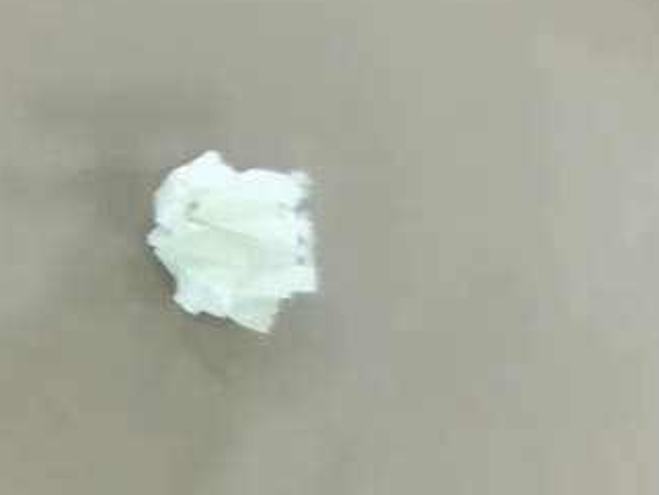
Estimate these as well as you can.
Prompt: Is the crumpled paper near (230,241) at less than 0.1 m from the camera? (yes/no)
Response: No.

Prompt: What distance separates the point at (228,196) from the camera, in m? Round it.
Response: 0.29 m.

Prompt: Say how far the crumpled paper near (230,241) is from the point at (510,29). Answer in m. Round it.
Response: 0.18 m.

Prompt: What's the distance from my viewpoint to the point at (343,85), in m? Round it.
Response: 0.33 m.

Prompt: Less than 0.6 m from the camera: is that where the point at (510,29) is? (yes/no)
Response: Yes.

